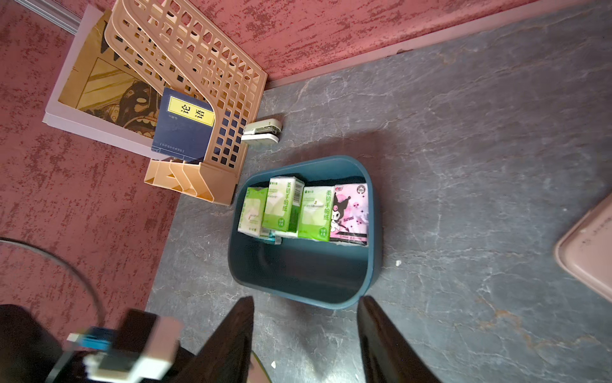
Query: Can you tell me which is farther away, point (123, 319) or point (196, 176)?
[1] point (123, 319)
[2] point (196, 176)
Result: 2
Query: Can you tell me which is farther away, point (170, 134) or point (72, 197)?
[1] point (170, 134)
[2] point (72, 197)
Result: 2
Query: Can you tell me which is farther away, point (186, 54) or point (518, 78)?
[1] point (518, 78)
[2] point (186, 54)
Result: 2
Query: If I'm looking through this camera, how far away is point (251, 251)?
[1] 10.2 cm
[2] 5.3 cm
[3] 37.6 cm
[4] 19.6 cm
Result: 3
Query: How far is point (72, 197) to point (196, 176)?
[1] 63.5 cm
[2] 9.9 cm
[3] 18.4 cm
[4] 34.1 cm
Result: 4
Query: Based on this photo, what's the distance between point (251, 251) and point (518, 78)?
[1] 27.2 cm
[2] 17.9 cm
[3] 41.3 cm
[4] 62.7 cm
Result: 3
